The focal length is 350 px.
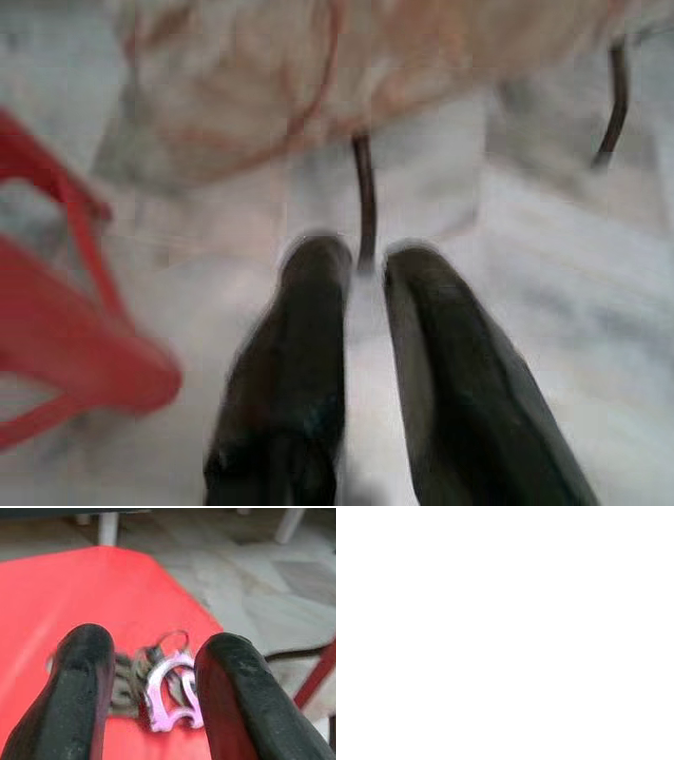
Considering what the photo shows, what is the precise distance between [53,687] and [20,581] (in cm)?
26.0

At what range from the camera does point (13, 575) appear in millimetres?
298

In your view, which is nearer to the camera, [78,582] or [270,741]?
[270,741]

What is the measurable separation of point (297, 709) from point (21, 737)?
0.050 meters

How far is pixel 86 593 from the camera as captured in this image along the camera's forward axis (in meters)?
0.304

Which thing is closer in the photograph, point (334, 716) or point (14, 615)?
point (14, 615)

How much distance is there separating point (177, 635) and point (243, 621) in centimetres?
80.8

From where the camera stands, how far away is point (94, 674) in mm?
72

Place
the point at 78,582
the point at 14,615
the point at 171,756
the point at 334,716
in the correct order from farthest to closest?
the point at 334,716, the point at 78,582, the point at 14,615, the point at 171,756

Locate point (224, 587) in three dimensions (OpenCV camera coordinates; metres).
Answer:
(0.182, -0.153, 1.187)

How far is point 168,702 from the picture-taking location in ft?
0.768

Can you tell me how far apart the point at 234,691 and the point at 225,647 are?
1.9 centimetres

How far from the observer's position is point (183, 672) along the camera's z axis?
24.8 cm

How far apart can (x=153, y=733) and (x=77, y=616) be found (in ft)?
0.385

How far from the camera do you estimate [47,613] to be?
10.81 inches

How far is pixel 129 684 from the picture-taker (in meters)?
0.234

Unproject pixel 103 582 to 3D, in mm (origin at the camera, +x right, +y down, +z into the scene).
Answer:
(-60, -47, 320)

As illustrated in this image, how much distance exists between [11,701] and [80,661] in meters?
0.163

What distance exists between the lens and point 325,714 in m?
0.551

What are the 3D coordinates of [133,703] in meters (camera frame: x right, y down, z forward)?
(-0.023, 0.045, 0.226)

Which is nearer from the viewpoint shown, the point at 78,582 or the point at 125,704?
the point at 125,704

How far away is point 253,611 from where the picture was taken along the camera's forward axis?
3.674 feet

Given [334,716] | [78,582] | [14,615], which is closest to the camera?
[14,615]
